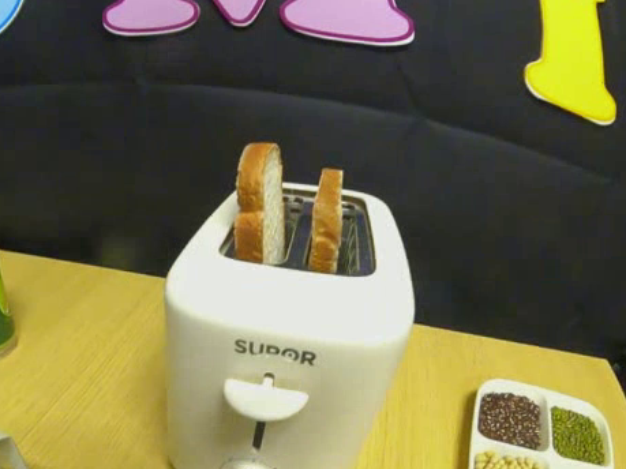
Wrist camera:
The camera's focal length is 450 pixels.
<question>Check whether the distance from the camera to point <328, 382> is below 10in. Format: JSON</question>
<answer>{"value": true}</answer>
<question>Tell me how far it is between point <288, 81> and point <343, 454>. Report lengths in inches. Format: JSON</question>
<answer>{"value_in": 16.9}</answer>
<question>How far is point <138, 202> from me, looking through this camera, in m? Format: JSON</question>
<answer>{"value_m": 0.542}</answer>
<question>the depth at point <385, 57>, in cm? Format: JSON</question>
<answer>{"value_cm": 47.4}</answer>
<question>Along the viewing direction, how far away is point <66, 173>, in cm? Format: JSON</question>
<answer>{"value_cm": 52.5}</answer>
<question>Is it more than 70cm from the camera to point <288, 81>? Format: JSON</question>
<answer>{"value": false}</answer>
